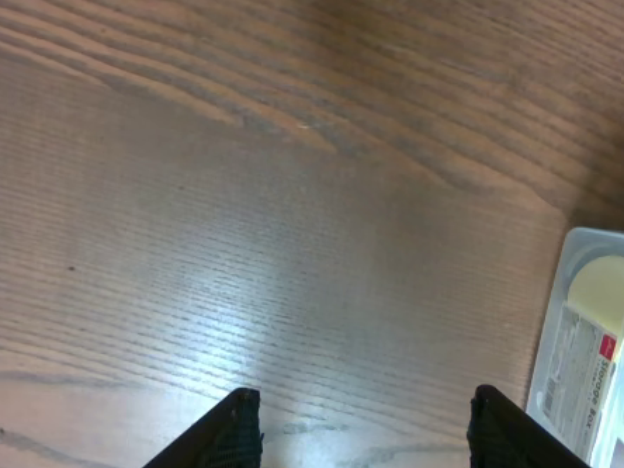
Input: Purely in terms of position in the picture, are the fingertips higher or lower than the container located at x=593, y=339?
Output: Lower
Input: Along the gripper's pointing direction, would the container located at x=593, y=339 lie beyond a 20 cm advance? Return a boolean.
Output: False
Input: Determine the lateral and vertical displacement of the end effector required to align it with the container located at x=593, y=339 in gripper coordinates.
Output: Right: 13.4 cm, down: 8.6 cm
